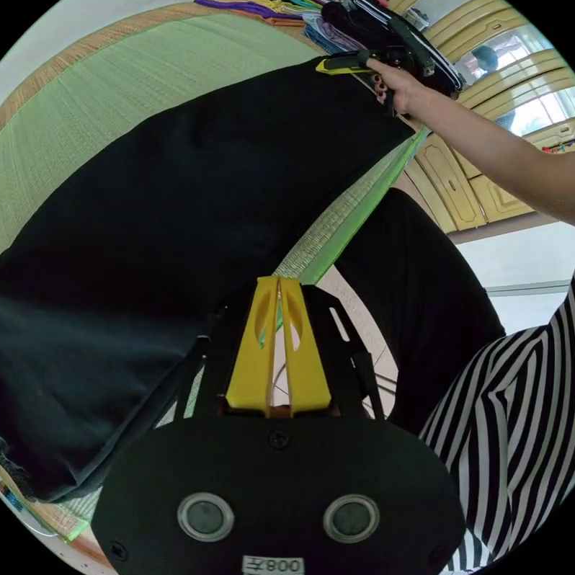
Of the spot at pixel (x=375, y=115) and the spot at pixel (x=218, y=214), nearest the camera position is the spot at pixel (x=218, y=214).
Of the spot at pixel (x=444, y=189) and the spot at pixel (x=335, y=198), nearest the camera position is the spot at pixel (x=335, y=198).
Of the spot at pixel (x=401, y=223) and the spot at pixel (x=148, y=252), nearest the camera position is the spot at pixel (x=148, y=252).
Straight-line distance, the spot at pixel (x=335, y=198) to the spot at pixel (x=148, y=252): 25.0 cm.
